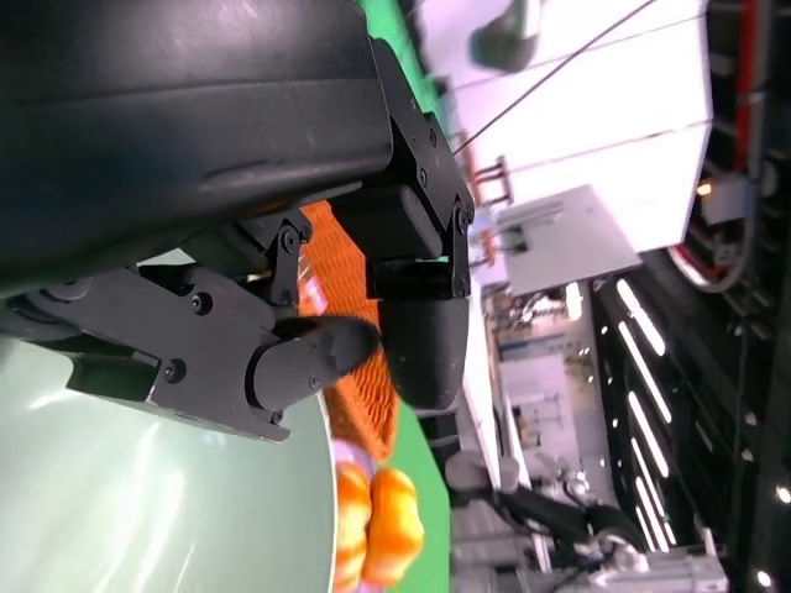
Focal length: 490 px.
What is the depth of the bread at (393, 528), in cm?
45.4
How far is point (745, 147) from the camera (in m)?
4.287
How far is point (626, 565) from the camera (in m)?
2.197
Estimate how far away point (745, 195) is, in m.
4.410
